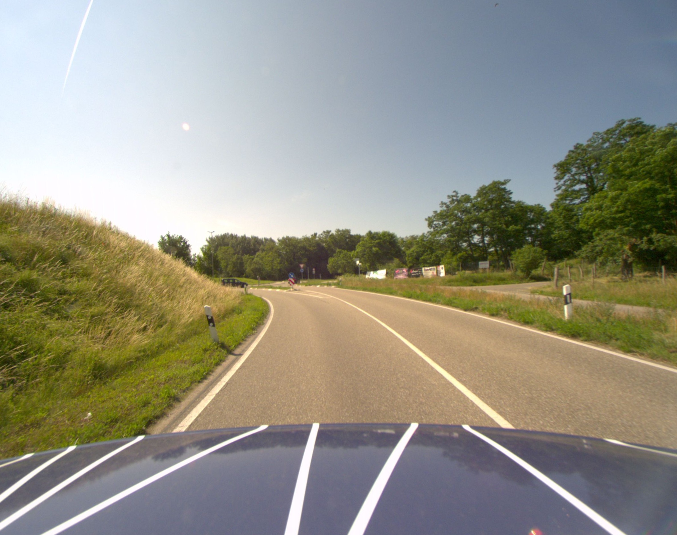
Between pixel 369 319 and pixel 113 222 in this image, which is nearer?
pixel 369 319

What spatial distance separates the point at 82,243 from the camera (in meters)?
11.2

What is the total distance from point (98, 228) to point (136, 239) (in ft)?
11.0

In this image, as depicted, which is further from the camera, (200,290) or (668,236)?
(668,236)

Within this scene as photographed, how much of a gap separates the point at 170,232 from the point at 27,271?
208ft

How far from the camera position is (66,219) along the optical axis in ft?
40.9

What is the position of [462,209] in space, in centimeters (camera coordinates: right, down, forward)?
(2963, -1375, 7368)

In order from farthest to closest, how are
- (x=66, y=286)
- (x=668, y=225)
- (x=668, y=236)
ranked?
(x=668, y=225) → (x=668, y=236) → (x=66, y=286)

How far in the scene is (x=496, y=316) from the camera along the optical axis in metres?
9.08

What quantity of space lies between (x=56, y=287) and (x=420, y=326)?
10.1 metres

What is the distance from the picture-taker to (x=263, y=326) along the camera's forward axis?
9.92 meters

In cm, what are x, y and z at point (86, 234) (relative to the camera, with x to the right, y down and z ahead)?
(-1119, -145, 1217)

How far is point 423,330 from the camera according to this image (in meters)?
7.95

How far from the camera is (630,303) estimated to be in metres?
13.9

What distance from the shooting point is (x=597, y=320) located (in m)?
8.41

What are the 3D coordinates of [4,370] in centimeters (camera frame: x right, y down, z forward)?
(-516, 158, 405)

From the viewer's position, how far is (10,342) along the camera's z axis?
457 centimetres

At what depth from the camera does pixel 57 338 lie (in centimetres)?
545

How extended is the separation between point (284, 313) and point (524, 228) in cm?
7449

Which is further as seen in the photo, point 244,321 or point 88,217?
point 88,217

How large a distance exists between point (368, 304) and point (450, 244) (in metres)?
58.6

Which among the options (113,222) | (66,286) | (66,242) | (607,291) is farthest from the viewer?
(607,291)

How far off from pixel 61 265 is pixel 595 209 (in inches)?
1528
